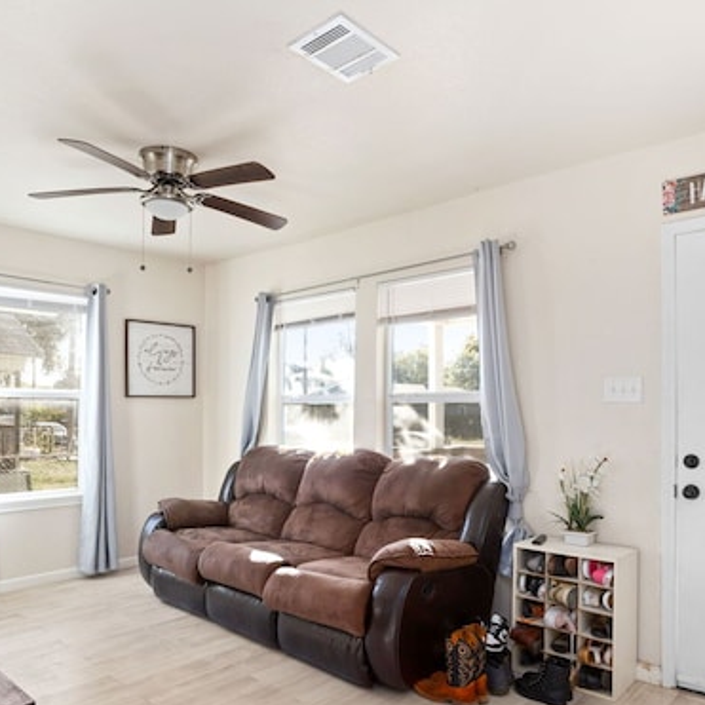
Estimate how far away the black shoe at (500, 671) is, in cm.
293.6
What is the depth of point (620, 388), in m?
3.191
